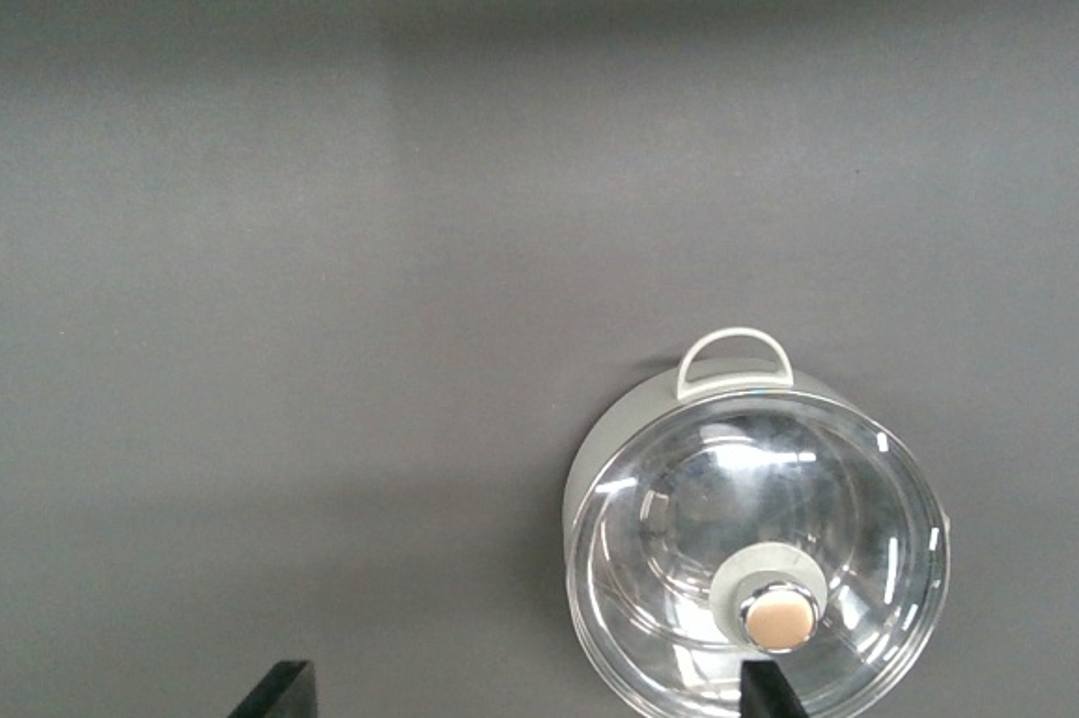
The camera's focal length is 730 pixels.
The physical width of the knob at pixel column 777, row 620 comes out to 4.0 cm.
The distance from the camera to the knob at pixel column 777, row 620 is 40.2 cm.
